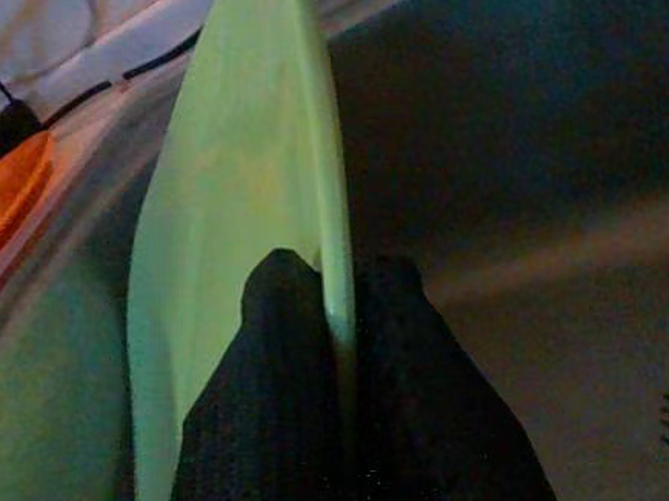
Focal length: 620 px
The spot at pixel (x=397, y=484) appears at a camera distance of 7 cm.
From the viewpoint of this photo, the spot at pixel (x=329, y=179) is 8 cm away.
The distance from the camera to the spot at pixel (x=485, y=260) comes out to 36 cm.
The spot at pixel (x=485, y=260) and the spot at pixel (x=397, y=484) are 30 cm apart.
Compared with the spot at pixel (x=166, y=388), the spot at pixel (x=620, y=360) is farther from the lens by 7 cm.
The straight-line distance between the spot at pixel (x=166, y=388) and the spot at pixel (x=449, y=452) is 19 cm.
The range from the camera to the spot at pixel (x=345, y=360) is 8 cm.
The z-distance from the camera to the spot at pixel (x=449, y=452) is 6 cm.
